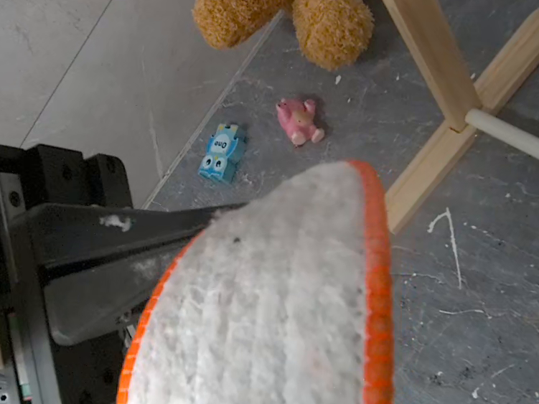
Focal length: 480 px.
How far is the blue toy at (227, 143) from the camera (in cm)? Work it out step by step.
Physical size ≈ 7.2 cm
Edge pixels: (213, 179), (235, 124)
Size in pixels = √((235 - 213)² + (179 - 124)²) = 59 px
Distance from the camera = focal length × physical size / size in pixels = 480 × 7.2 / 59 = 58.6 cm
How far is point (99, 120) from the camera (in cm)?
67.8
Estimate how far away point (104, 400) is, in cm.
18.4
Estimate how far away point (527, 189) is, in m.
0.389
